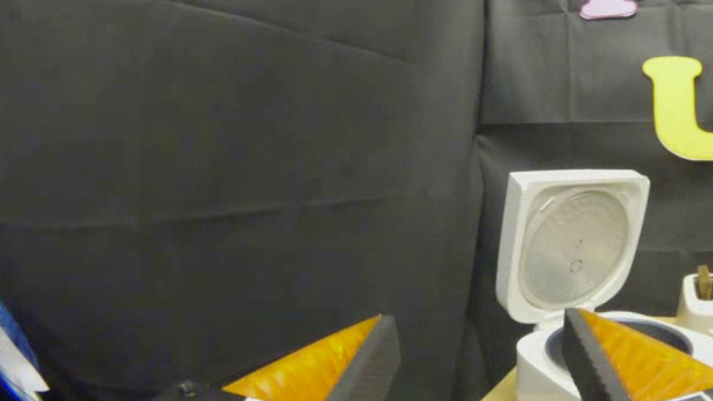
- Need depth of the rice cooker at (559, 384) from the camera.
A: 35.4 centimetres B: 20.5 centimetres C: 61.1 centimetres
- A: 35.4 centimetres
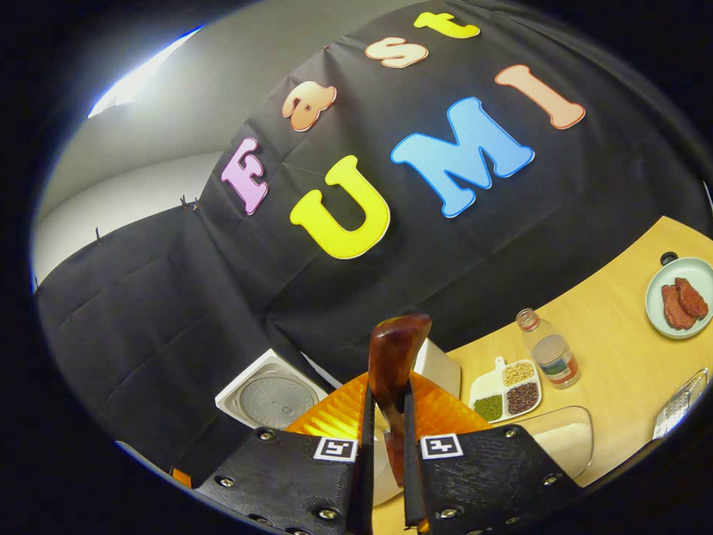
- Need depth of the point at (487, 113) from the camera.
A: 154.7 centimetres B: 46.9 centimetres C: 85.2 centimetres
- B: 46.9 centimetres
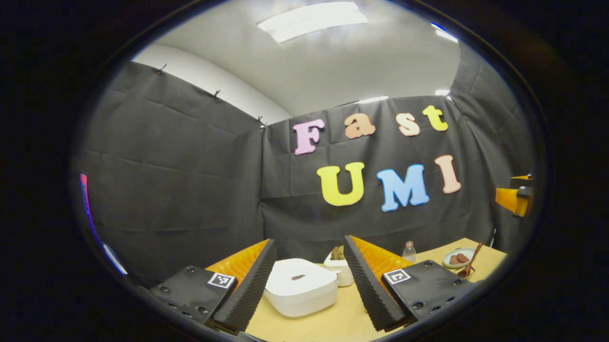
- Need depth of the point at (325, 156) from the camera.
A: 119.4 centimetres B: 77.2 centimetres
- A: 119.4 centimetres
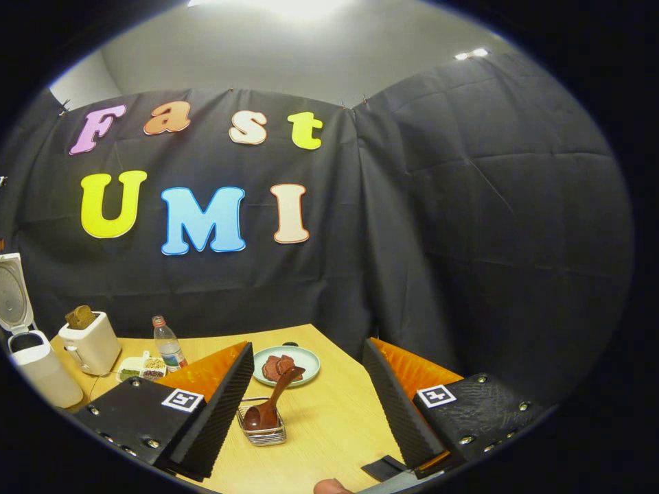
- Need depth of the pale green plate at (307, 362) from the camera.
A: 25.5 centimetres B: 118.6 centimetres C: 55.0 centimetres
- C: 55.0 centimetres
